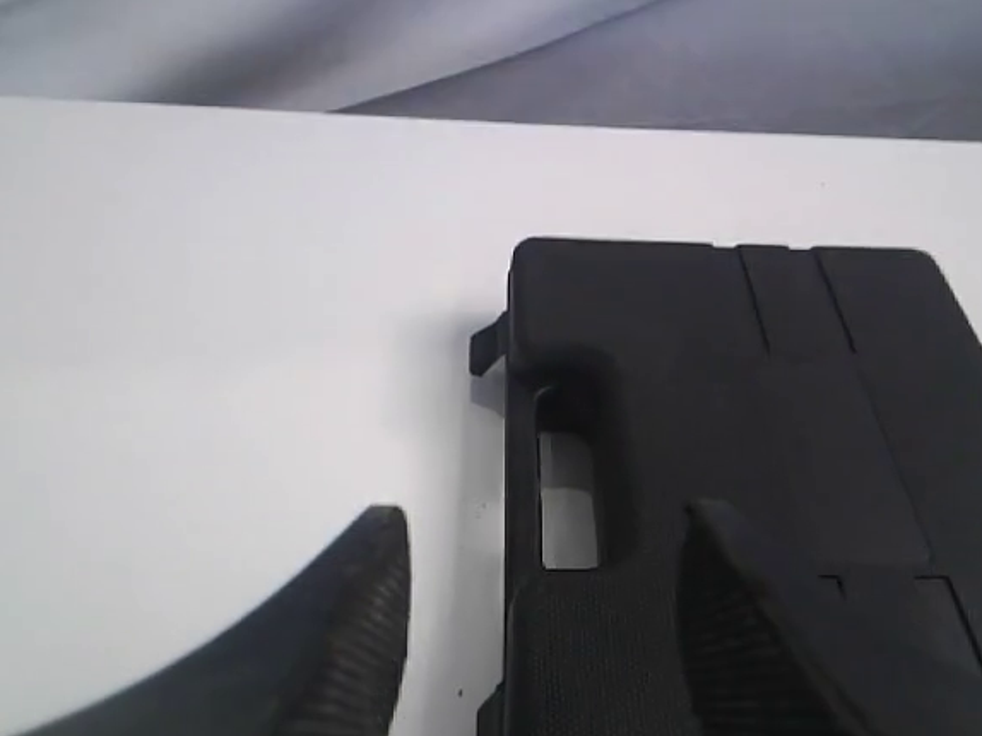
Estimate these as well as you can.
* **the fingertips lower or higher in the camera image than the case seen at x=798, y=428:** lower
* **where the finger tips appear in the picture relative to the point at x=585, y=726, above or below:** above
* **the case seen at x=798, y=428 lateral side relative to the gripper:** right
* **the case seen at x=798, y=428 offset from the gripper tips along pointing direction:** 0.21 meters
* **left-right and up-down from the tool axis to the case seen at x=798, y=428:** 0.10 meters right, 0.07 meters down
